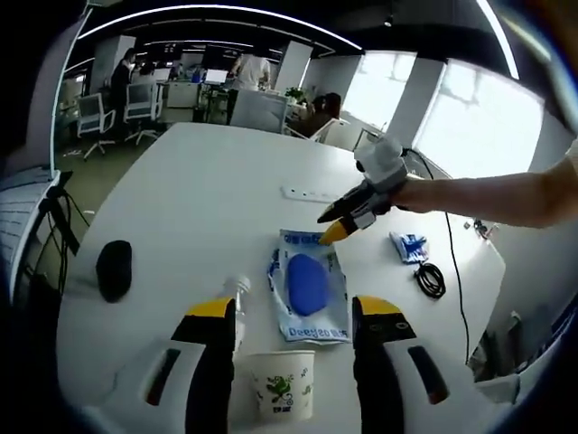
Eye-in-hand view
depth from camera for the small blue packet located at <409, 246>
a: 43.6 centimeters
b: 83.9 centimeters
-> a
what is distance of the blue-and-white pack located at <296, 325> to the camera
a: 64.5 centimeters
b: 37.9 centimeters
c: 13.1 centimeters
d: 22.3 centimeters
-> d
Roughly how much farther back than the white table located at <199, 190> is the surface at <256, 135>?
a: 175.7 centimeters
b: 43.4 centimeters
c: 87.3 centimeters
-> b
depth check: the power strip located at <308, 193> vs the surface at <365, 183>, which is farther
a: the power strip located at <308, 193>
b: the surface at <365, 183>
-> a
